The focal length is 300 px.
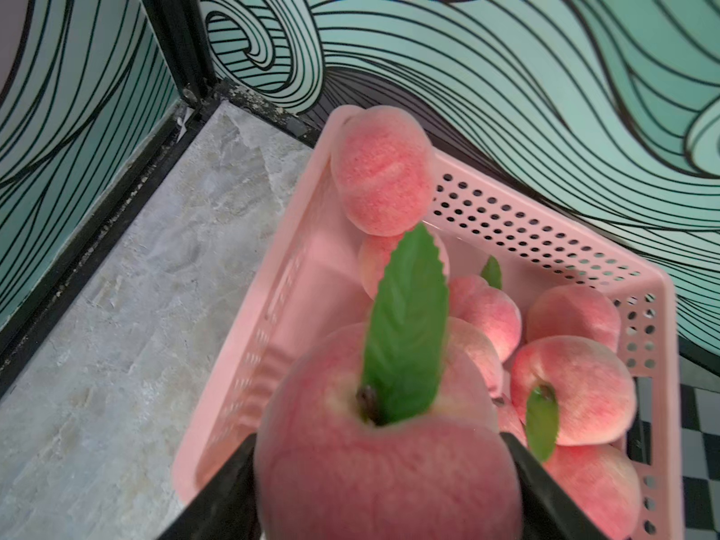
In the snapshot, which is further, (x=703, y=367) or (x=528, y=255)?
(x=703, y=367)

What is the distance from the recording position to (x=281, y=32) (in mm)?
267

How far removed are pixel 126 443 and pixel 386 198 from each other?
0.241 meters

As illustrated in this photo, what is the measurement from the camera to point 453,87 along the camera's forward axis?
24.8 centimetres

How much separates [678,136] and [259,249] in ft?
1.100

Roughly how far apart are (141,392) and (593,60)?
383 millimetres

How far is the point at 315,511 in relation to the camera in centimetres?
5.6

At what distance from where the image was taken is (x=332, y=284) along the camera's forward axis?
0.275m

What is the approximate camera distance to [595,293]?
26.3 centimetres

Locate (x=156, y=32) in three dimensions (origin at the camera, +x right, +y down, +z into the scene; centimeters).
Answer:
(-17.4, -19.1, 27.5)

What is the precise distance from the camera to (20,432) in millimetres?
212

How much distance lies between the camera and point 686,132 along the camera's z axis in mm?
204

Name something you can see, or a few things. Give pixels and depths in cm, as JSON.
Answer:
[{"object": "basket", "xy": [536, 224], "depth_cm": 26.6}]

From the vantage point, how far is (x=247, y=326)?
17.8 cm

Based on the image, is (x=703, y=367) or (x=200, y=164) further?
(x=703, y=367)

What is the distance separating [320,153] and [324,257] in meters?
0.091

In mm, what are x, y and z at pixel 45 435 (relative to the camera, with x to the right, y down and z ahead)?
(-210, 104, 213)

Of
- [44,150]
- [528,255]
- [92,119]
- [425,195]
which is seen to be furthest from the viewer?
[528,255]
